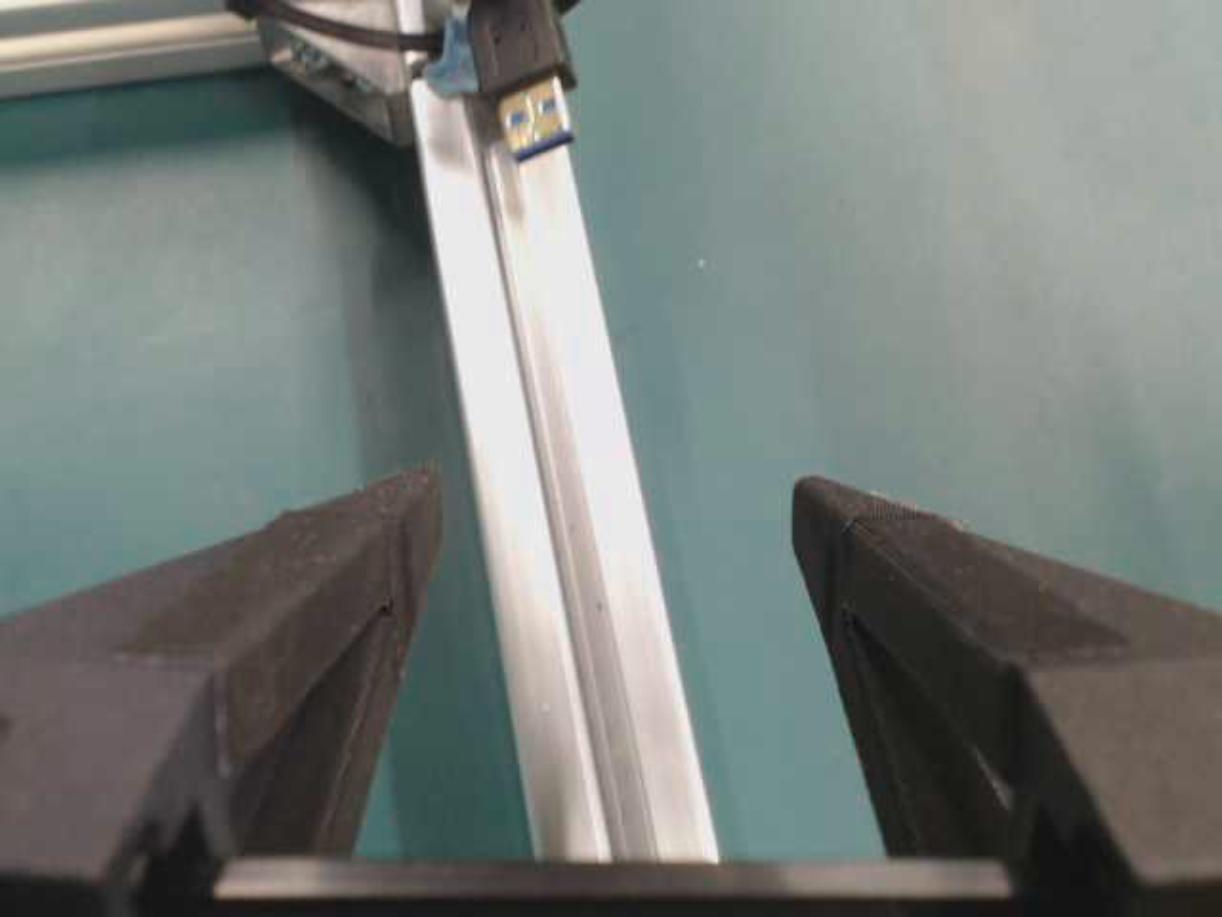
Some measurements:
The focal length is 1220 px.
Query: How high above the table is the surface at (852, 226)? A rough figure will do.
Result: 0 centimeters
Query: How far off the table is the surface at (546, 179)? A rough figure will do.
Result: 3 centimeters
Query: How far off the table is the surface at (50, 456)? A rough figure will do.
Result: 0 centimeters
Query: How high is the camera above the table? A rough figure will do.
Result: 23 centimeters
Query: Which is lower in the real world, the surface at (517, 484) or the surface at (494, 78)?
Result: the surface at (517, 484)
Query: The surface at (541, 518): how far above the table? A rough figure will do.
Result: 3 centimeters
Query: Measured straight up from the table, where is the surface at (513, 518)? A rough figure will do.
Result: 3 centimeters
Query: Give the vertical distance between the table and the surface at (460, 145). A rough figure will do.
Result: 3 centimeters
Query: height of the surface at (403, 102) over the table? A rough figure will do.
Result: 2 centimeters
